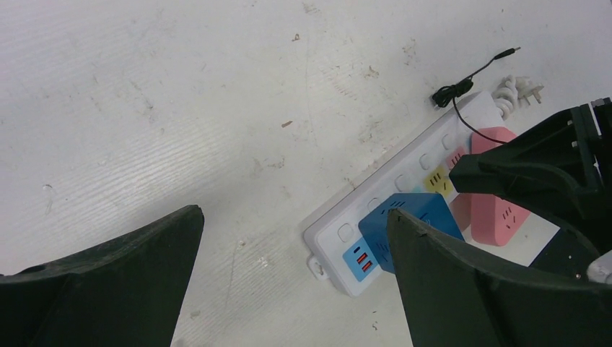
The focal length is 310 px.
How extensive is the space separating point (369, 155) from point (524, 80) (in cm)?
28.1

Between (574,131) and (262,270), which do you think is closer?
(574,131)

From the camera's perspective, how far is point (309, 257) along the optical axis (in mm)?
317

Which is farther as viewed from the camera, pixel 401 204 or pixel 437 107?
pixel 437 107

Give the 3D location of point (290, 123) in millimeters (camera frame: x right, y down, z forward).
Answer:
(-14, -54, 316)

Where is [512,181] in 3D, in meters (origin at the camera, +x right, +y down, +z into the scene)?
(0.185, 0.004, 0.276)

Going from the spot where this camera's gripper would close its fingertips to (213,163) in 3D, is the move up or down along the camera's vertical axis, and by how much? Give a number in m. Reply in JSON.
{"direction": "up", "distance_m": 0.029}

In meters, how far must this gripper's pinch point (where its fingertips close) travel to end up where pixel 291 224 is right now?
0.16

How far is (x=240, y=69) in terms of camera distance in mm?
299

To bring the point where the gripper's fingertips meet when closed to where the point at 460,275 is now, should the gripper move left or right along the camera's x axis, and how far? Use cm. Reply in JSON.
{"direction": "right", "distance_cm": 4.5}

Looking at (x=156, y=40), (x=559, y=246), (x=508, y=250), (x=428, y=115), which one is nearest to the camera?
(x=156, y=40)

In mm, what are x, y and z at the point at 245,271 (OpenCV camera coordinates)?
(-55, 87, 290)

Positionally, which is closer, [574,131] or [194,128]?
[574,131]

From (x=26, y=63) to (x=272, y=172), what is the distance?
0.689ft

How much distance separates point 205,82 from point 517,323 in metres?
0.29

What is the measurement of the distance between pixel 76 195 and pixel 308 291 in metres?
0.22

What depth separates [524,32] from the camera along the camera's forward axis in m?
0.48

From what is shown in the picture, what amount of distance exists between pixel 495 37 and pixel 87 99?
0.52 metres

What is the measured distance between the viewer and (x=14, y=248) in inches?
8.89

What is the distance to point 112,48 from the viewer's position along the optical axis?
10.14 inches

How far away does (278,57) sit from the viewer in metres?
0.32

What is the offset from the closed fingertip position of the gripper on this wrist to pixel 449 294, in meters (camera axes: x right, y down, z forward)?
(0.045, 0.015, -0.065)

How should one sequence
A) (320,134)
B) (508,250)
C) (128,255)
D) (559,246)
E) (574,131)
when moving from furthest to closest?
(559,246)
(508,250)
(320,134)
(574,131)
(128,255)

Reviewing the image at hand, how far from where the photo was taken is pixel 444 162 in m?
0.35

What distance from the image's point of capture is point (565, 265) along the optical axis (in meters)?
0.48

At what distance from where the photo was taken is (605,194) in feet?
0.60

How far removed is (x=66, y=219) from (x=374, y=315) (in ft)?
1.00
